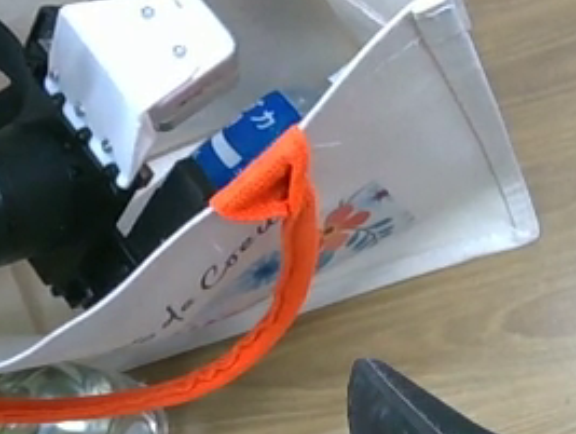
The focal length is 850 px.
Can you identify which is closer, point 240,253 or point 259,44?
point 240,253

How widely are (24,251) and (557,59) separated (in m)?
0.334

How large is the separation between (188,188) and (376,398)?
228 mm

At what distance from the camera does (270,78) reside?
523 mm

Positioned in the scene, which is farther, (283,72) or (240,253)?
(283,72)

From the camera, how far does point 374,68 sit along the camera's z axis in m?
0.281

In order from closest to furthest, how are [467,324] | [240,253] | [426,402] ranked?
[426,402], [240,253], [467,324]

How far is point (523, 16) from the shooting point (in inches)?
20.86

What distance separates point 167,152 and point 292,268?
0.821 ft

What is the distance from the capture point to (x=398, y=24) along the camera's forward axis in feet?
0.884

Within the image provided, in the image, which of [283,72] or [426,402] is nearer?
[426,402]

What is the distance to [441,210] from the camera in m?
0.459

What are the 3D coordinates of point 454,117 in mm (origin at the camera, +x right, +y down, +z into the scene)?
(66, -40, 360)

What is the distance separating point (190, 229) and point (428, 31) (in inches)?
3.89

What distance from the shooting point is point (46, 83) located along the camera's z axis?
1.102ft

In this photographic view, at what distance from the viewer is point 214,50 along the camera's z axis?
31.0 centimetres

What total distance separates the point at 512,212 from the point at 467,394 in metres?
0.104

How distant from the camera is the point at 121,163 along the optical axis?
12.91 inches

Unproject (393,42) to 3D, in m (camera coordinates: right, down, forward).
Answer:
(0.032, -0.055, 0.277)

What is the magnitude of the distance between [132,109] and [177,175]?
5.5cm

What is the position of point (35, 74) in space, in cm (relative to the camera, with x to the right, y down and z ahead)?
(-10.3, -5.8, 34.1)

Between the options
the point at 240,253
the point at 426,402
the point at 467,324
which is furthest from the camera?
the point at 467,324

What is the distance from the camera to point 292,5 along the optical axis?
46.1 cm
